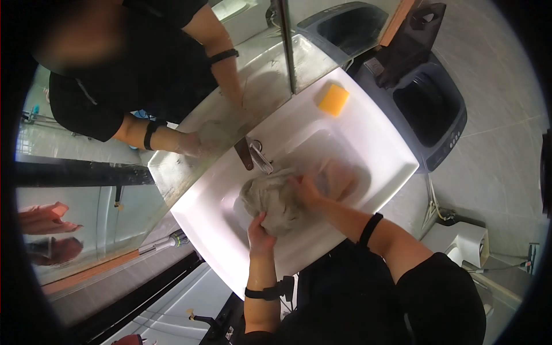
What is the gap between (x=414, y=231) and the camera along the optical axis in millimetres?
1318

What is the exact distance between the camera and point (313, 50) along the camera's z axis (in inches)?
20.97

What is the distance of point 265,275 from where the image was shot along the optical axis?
0.38 metres

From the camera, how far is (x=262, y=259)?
0.39 metres

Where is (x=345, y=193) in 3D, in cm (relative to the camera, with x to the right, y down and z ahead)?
(21.3, 7.2, 60.1)

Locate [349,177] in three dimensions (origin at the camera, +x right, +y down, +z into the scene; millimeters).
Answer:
(223, 16, 587)

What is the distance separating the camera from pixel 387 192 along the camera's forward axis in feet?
1.68

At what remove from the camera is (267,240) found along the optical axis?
400 millimetres

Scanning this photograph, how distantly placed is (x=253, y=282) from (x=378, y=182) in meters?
0.48

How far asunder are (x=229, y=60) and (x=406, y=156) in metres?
0.65

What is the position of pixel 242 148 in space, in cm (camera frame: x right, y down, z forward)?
(-9.5, -5.5, 38.8)

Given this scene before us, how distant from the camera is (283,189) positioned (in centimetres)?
57.1

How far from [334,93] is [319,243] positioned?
0.50 metres

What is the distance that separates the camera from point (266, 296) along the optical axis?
1.155 ft

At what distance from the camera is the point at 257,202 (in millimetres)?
416
